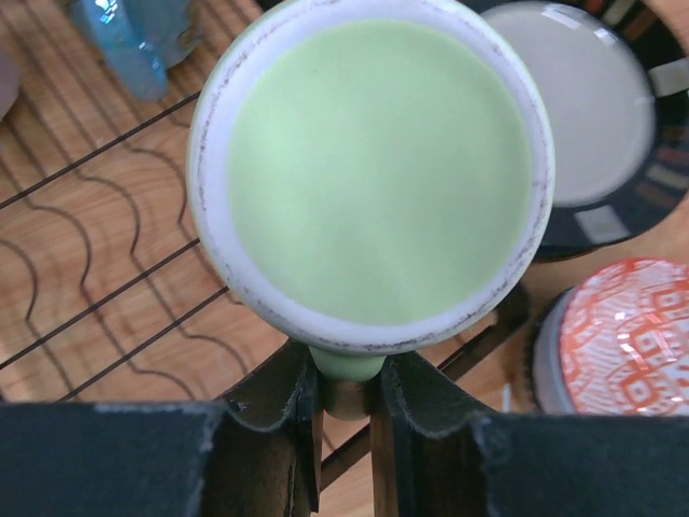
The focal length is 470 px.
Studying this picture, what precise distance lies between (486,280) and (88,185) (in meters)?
0.333

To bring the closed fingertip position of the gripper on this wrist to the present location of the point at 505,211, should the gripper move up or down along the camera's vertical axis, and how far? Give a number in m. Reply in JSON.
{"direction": "up", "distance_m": 0.026}

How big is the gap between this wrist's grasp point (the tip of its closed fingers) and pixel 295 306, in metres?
0.079

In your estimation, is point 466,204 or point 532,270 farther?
point 532,270

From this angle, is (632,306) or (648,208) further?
(648,208)

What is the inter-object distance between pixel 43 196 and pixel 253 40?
324 mm

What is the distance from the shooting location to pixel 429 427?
62 millimetres

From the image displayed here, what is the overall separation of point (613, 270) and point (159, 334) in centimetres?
27.8

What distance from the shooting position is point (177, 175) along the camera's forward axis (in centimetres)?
33.8

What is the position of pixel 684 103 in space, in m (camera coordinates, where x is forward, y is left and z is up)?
(0.323, -0.242, 0.110)

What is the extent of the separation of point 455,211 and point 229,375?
268 millimetres

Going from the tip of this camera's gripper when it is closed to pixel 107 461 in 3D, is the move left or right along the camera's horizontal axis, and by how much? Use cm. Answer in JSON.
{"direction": "left", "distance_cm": 1.8}

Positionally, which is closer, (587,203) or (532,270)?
(587,203)

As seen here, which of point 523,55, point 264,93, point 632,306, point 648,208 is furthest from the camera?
point 523,55

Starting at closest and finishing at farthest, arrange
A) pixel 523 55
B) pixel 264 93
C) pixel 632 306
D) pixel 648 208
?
1. pixel 264 93
2. pixel 632 306
3. pixel 648 208
4. pixel 523 55

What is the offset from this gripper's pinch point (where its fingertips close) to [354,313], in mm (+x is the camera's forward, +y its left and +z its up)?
(-77, 0, 10)

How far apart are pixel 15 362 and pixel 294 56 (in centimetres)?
32.1

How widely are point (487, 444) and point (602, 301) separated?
0.264 meters

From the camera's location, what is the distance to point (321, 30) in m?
0.068

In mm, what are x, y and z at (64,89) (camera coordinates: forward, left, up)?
(347, 207, 125)

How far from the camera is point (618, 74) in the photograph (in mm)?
338

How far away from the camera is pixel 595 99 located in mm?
334

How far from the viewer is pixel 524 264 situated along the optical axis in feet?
0.240

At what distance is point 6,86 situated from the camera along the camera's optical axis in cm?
30.4

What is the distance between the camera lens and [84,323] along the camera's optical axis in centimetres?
30.8

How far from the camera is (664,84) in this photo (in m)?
0.330

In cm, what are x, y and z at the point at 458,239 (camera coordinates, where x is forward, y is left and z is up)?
(7.1, -1.7, 0.3)
